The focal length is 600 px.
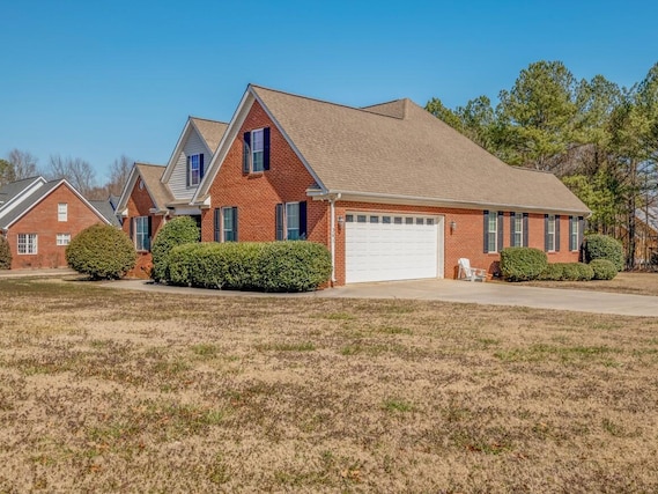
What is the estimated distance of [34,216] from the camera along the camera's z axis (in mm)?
39984

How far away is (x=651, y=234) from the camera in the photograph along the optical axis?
1566 inches

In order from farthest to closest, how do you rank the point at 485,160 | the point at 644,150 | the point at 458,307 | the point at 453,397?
the point at 644,150 → the point at 485,160 → the point at 458,307 → the point at 453,397

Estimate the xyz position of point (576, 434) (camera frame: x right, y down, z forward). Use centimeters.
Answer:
(206, 156, 499)

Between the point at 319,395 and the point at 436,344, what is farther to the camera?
the point at 436,344

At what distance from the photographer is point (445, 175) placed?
2360 cm

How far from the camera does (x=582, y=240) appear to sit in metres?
30.1

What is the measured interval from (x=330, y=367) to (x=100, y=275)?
19794mm

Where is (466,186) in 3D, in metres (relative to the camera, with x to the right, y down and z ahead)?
(5.46, -2.39, 23.72)

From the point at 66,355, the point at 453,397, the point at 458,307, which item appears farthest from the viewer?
the point at 458,307

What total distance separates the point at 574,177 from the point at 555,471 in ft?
111

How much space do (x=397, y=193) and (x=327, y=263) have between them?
3856mm

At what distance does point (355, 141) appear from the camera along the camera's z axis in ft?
71.9

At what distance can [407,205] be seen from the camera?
68.2ft

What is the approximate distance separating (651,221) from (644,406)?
36.6 metres

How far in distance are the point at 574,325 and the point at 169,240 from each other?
1591cm

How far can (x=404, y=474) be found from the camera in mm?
4173

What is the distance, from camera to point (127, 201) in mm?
30193

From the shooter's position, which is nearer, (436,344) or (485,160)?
(436,344)

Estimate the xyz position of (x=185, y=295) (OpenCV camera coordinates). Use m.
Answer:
(-4.17, 1.41, 17.29)

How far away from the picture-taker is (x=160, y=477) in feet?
13.5

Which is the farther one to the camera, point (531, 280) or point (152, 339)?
point (531, 280)

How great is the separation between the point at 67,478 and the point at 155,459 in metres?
0.60
